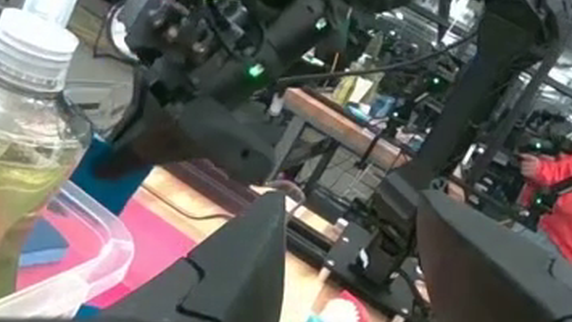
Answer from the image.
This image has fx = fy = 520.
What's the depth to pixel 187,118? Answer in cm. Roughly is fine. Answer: Roughly 34 centimeters.
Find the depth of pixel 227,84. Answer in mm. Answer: It's roughly 357 millimeters from the lens.
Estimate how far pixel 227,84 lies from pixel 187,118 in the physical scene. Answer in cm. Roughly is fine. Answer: Looks like 4 centimeters.
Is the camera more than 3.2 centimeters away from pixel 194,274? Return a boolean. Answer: True
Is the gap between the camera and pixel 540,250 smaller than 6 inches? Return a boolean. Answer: True
